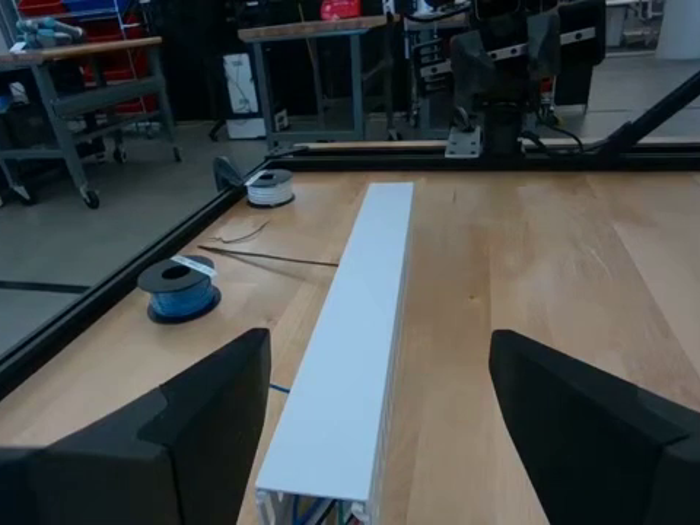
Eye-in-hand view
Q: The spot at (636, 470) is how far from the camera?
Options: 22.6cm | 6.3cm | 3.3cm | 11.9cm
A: 6.3cm
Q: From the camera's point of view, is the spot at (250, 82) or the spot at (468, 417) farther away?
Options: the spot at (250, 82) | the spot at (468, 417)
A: the spot at (250, 82)
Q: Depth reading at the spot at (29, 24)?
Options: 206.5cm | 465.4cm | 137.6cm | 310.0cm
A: 310.0cm
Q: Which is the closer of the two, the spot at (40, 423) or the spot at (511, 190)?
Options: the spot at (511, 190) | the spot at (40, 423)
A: the spot at (40, 423)
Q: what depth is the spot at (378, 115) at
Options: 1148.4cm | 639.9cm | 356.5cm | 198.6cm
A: 356.5cm
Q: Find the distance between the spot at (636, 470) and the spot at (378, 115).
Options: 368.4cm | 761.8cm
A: 368.4cm
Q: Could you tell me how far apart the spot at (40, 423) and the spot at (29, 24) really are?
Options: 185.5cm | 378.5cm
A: 378.5cm
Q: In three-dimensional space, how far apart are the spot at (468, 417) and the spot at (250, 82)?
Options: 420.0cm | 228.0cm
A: 420.0cm
